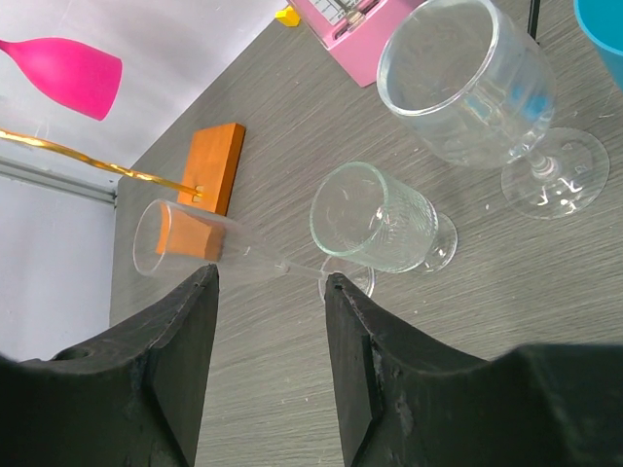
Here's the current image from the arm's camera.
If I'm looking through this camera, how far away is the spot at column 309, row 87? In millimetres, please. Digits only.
533
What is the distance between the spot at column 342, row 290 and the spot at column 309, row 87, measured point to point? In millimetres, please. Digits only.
458
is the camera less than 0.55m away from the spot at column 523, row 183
yep
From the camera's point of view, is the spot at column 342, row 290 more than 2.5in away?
yep
